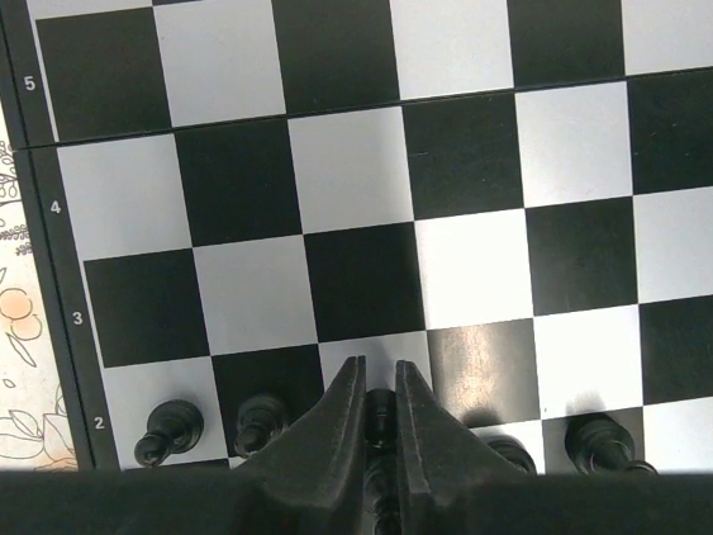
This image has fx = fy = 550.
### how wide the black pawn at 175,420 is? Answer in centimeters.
Something like 2.0 cm.

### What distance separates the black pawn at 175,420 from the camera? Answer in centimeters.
Roughly 15.4 cm from the viewpoint.

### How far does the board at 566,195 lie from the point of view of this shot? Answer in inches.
I'd say 6.1 in.

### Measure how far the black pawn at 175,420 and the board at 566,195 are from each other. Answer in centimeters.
Estimated: 12.8 cm.

